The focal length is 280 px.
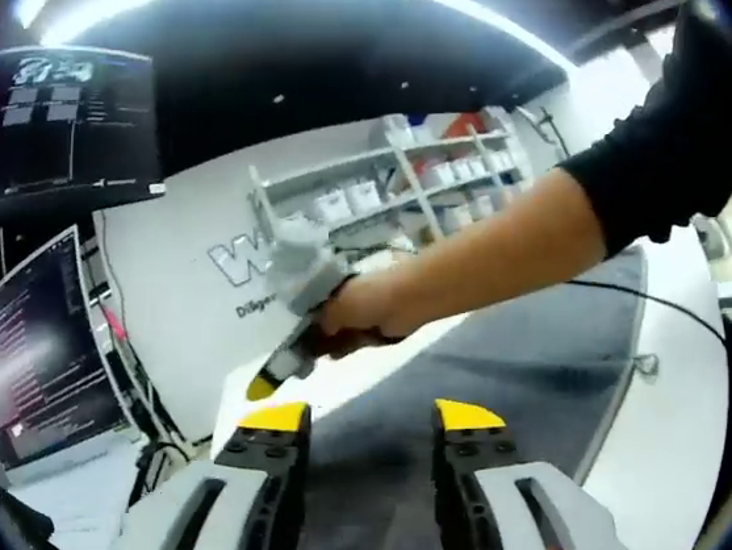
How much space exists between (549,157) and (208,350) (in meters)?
6.314

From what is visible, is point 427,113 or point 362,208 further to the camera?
point 427,113

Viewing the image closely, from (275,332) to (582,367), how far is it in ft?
8.692

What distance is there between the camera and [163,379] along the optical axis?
1.909 m

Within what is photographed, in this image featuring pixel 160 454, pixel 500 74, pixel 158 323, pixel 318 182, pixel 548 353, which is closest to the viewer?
pixel 548 353

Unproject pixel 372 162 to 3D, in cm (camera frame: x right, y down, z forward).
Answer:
(7.2, -121.8, 285.7)

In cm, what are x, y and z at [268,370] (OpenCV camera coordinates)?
(-10.1, 9.9, 26.7)

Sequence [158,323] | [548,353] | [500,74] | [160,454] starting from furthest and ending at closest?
[500,74] > [158,323] > [160,454] > [548,353]

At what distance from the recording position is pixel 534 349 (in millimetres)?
293

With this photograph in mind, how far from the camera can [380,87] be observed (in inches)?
111.83

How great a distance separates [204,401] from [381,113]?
13.372ft

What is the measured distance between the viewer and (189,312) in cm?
219.8

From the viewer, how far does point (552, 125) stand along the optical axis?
165.4 cm

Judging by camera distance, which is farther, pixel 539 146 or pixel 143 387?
pixel 539 146

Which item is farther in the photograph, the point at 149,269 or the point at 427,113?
the point at 427,113

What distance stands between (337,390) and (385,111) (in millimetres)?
3867

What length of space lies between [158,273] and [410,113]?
13.005ft

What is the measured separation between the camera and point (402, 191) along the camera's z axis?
3391mm

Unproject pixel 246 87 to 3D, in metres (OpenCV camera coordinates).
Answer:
(-1.081, -1.709, 1.946)

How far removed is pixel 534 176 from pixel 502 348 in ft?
18.446

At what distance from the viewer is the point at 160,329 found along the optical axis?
2.000 meters

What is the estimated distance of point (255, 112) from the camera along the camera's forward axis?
2311 millimetres

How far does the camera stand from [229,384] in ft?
2.562
